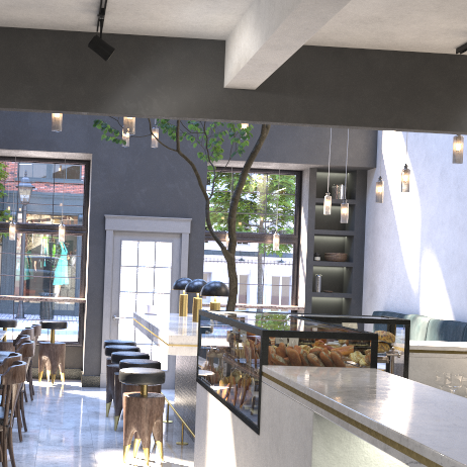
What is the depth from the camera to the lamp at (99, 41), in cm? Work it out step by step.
Edges: (98, 22), (112, 54)
True size parallel to the image plane: about 19.5 cm
Size in pixels = sqrt((112 - 98)^2 + (54 - 22)^2) = 35 px
Focal length: about 900 px
Distance from the camera = focal length * true size / size in pixels = 900 * 19.5 / 35 = 501.4 cm
